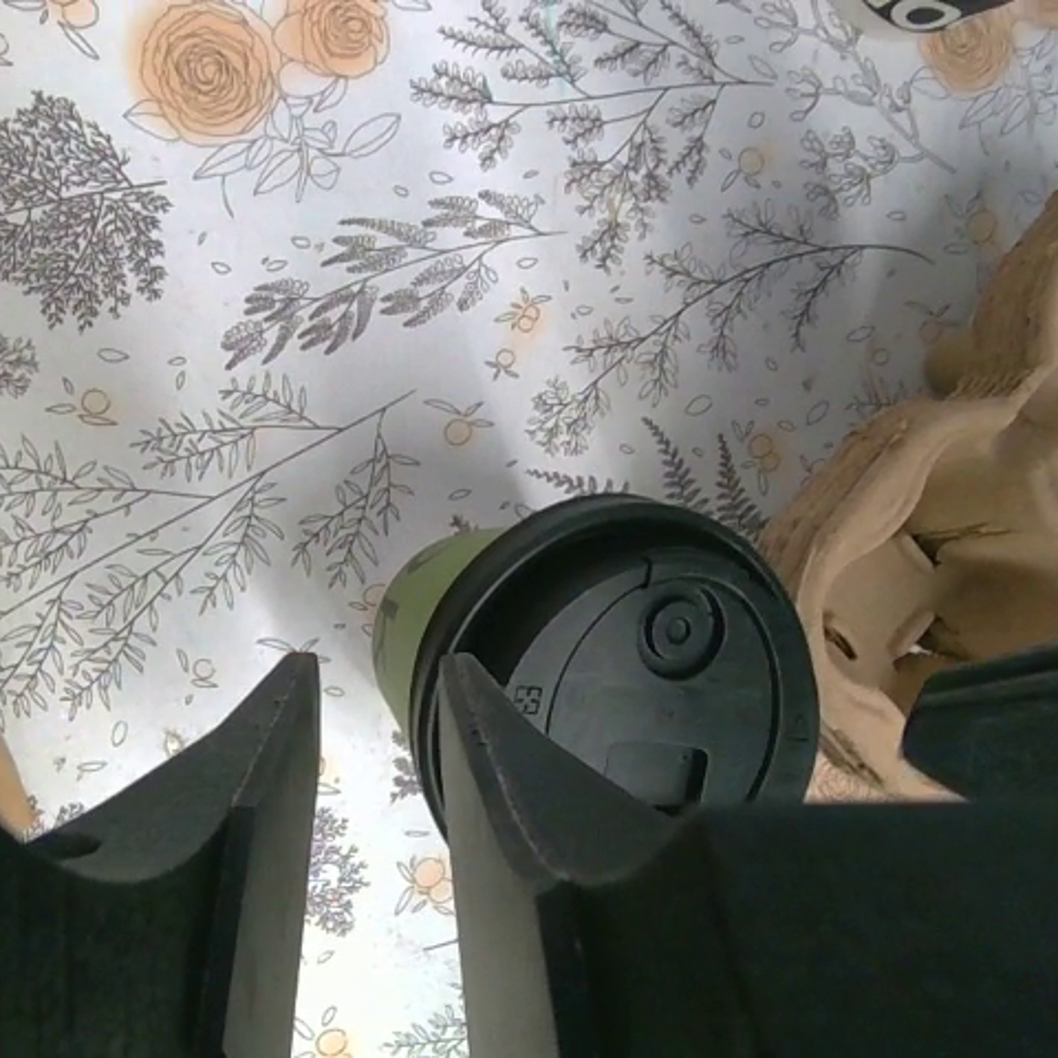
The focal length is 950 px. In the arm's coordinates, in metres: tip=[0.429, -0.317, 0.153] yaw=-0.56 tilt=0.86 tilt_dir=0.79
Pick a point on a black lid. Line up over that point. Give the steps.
Black lid: at (616, 607)
Going straight down, the gripper lands at: (273, 581)
Gap right in the picture ≈ 0.049 m
Gap up in the picture ≈ 0.005 m (as if seen from straight overhead; perspective puts the point's pixel below the landing spot)
Picture right, in the arm's axes = (cos(yaw), sin(yaw)) = (cos(-0.56), sin(-0.56)) = (0.847, -0.531)
Picture up, in the arm's axes = (-sin(yaw), cos(yaw)) = (0.531, 0.847)
Move = gap right · picture right + gap up · picture up = 0.049 · (0.847, -0.531) + 0.005 · (0.531, 0.847) = (0.044, -0.022) m
New position = tip + move = (0.429, -0.317) + (0.044, -0.022) = (0.473, -0.339) m
Distance to move = √(0.044² + (-0.022)²) = 0.049 m
Already lined up (within 0.02 m)? 0.049 ≥ 0.02, so no
